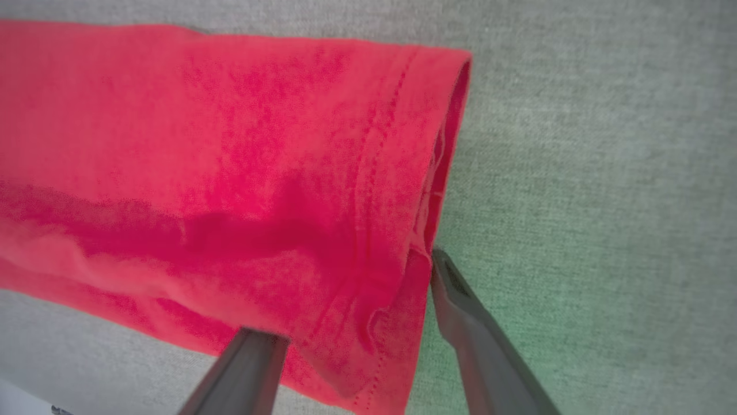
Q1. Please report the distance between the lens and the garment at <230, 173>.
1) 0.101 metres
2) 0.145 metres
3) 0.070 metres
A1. 1) 0.101 metres

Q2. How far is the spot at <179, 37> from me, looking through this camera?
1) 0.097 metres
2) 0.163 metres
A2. 1) 0.097 metres

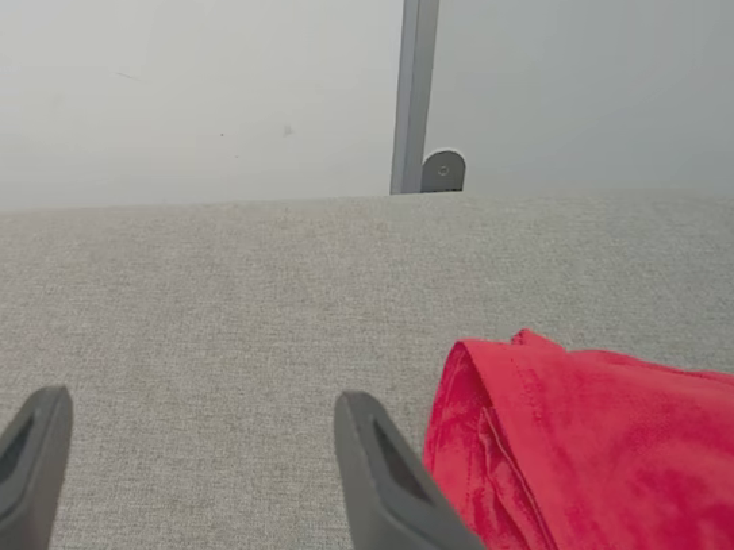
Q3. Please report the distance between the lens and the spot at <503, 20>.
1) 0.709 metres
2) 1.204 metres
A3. 1) 0.709 metres

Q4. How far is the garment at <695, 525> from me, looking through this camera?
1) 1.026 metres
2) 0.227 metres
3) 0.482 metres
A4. 2) 0.227 metres

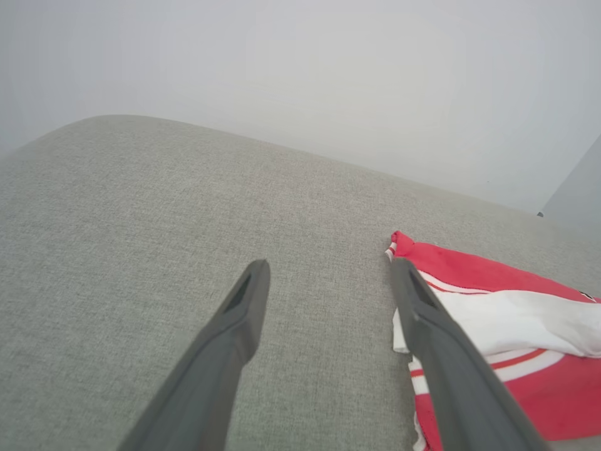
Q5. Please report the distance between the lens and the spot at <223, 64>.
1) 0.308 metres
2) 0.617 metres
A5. 2) 0.617 metres

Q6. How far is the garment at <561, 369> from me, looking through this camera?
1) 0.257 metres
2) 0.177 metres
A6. 2) 0.177 metres

